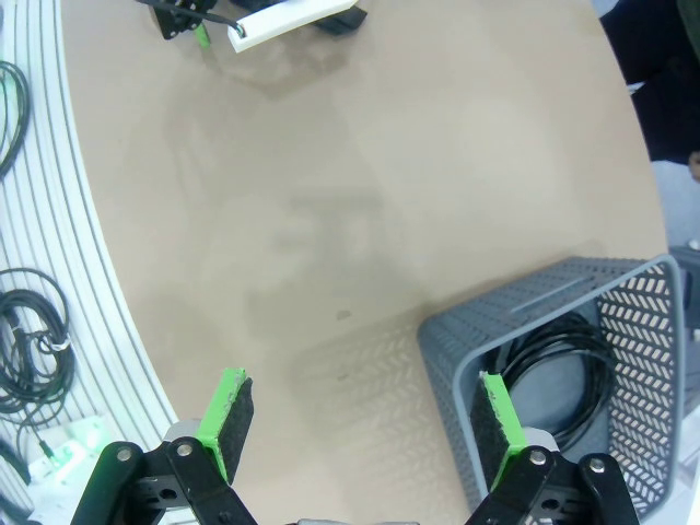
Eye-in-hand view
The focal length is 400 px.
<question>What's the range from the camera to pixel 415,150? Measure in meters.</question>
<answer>0.342</answer>
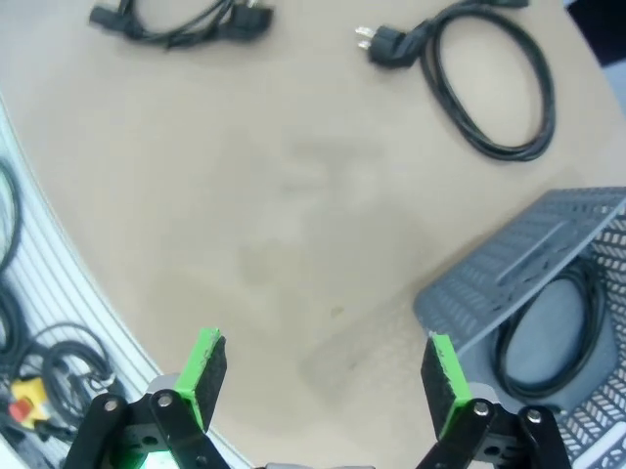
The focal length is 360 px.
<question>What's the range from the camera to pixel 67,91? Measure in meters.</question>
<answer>0.285</answer>
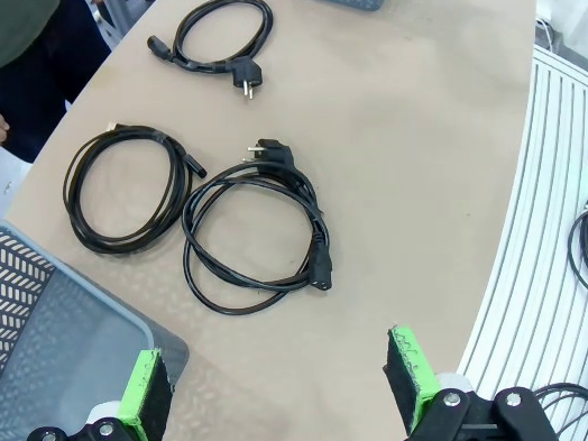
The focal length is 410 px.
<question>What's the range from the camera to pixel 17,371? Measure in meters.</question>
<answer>0.373</answer>
